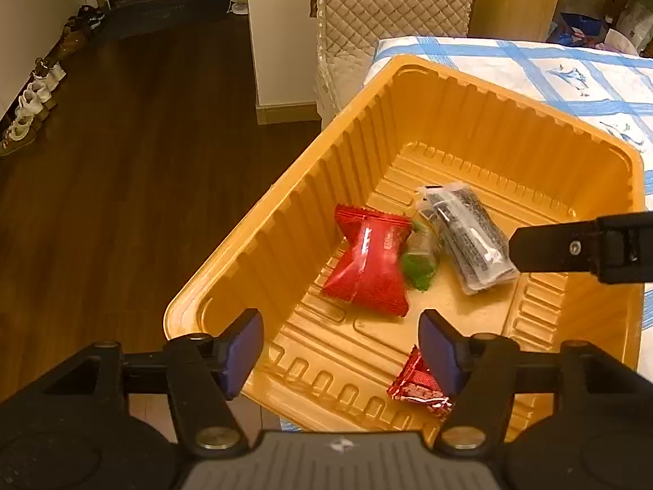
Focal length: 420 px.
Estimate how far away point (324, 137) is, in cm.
25.3
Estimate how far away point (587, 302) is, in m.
0.226
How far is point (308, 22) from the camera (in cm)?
123.3
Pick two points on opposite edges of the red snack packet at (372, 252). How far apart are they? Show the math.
Physical size ≈ 5.9 cm
Opposite edges: (364, 305), (379, 212)
Apparent size = √((379 − 364)² + (305 − 212)²) = 94 px
